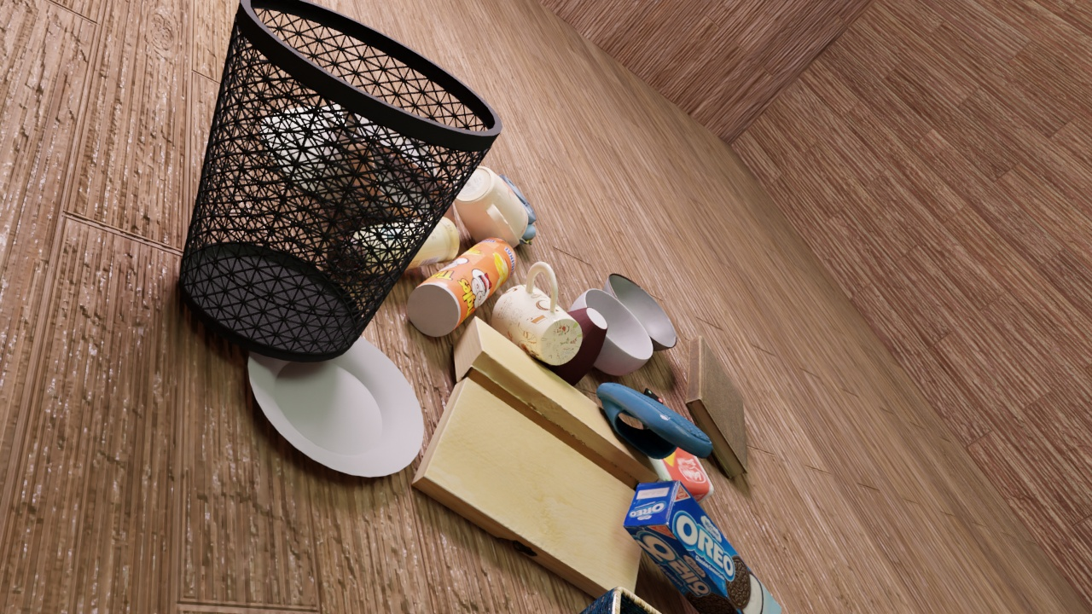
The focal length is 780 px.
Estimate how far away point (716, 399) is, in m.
1.198
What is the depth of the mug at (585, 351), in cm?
100.0
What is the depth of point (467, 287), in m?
0.922
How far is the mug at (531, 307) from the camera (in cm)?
93.3
